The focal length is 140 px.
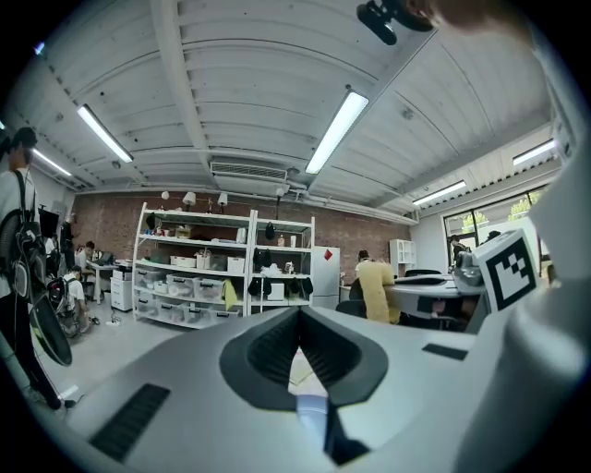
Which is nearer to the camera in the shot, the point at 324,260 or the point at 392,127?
the point at 392,127

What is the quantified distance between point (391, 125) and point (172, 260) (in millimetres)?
3629

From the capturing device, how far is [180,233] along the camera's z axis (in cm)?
179.0

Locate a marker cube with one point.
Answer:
[507, 268]

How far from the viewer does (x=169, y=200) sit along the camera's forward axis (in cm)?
223.7

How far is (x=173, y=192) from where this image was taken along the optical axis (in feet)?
7.490

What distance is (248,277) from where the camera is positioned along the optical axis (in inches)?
74.79

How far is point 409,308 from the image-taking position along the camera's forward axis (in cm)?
12.4

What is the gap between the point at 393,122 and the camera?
1.171 m

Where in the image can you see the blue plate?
(311, 416)

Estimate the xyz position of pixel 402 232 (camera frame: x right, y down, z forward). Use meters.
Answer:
(3.283, -0.148, 3.638)

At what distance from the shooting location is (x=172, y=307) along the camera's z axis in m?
1.493

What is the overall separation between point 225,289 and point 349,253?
259.0 centimetres

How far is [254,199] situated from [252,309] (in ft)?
6.802

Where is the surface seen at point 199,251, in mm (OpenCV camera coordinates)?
(-1514, 234, 1979)

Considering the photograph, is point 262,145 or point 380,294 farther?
point 262,145

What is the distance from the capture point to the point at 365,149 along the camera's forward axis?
1.713 m

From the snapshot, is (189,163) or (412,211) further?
(412,211)

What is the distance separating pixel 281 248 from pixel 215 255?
974 mm
